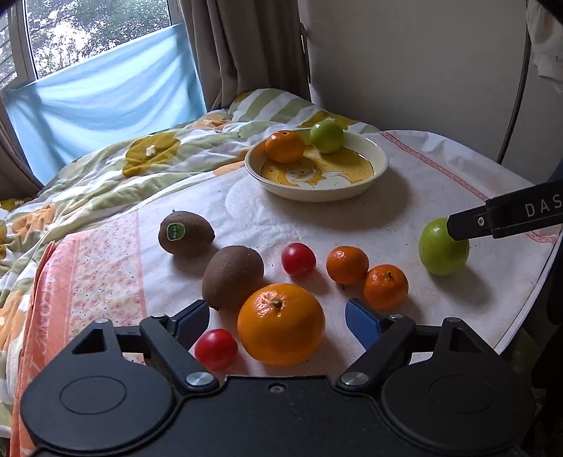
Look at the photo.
<question>Does the spot at pixel (367, 445) lie farther from the camera than the spot at pixel (341, 141)? True or false?</question>
<answer>false</answer>
<question>how far away is the spot at pixel (118, 258) from the camera in this shot
I need it in mm. A rough figure will do. Don't use digits.</question>
<answer>two hundred eighty-eight millimetres</answer>
<question>Estimate the distance between the camera and the spot at pixel (374, 261). I need it in mm. A rough figure will do. Don't use digits.</question>
<answer>two hundred forty-five millimetres</answer>
<question>Camera-to-spot at pixel (200, 242) range? I need it in mm. A rough figure will do. Don't use digits.</question>
<answer>two hundred sixty-four millimetres</answer>
<question>Tell me the distance from the viewpoint to the spot at pixel (155, 309). I need it in mm. A rough figure will do. Don't use digits.</question>
<answer>two hundred thirty millimetres</answer>
<question>Taking depth into account, what's the distance between the spot at pixel (374, 261) and the spot at pixel (341, 141)? I need it in mm. A rough figure will do. Don't use digits.</question>
<answer>two hundred twenty-five millimetres</answer>
